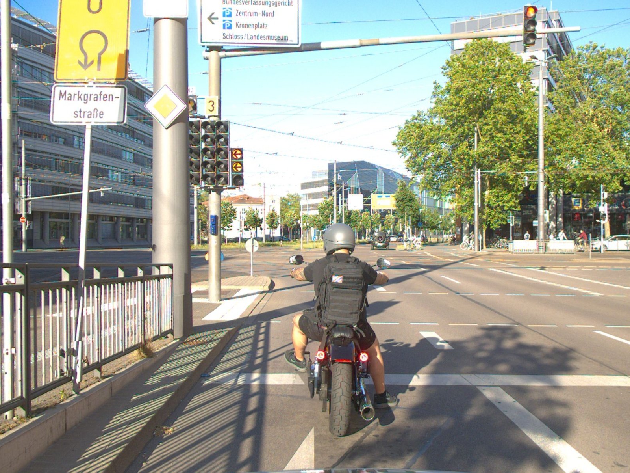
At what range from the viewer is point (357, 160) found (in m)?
36.3

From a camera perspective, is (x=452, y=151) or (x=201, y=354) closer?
(x=201, y=354)

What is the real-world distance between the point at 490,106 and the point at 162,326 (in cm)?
5964

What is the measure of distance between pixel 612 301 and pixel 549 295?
1731 millimetres

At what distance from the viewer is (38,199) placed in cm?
7022

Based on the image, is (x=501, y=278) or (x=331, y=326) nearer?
(x=331, y=326)

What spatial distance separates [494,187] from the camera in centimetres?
6576

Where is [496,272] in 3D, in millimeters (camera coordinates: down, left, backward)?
(1366, -7320, -25496)

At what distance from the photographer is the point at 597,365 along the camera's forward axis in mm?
7537

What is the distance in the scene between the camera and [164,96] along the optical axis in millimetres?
8647

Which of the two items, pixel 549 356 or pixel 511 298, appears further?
pixel 511 298

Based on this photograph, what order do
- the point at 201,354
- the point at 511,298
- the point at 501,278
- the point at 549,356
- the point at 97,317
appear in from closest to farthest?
the point at 201,354 < the point at 549,356 < the point at 97,317 < the point at 511,298 < the point at 501,278

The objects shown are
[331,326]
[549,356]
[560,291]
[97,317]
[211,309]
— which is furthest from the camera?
[560,291]

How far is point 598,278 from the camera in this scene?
22847mm

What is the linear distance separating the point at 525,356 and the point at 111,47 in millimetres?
6051

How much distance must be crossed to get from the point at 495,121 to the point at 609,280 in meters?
39.2

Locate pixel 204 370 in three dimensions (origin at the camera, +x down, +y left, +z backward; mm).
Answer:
(1389, 1203, -6976)

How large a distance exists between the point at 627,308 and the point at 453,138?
48663 millimetres

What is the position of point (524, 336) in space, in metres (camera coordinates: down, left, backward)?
(1.47, -3.23, -9.75)

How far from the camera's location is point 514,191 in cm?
7080

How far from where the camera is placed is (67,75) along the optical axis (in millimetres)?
5233

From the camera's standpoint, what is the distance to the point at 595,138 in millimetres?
58693

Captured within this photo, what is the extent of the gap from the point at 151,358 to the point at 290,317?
5046 millimetres
